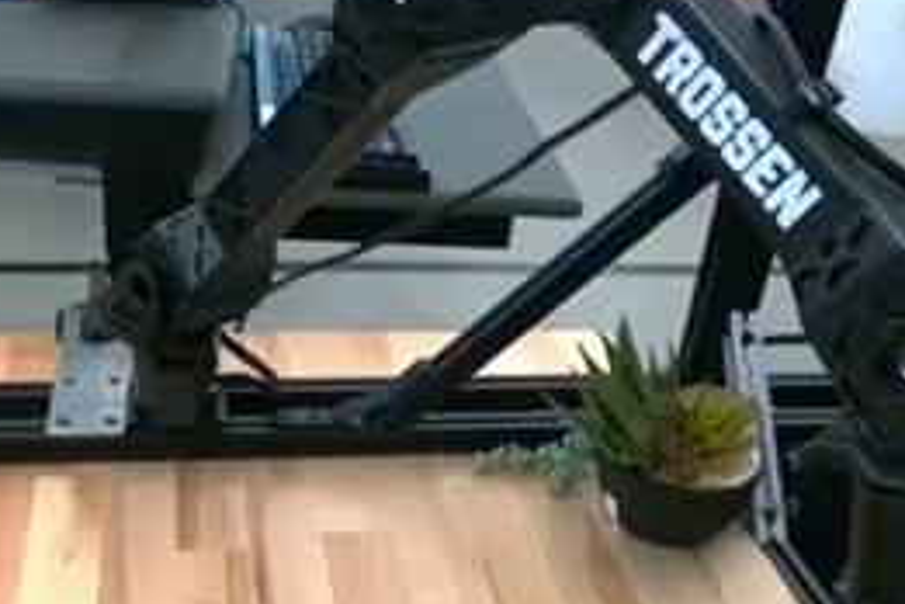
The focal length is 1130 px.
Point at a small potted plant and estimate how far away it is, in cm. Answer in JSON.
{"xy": [667, 432], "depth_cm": 66.7}
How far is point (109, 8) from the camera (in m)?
1.146
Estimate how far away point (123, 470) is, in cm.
72.5
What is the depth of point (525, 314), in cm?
72.0
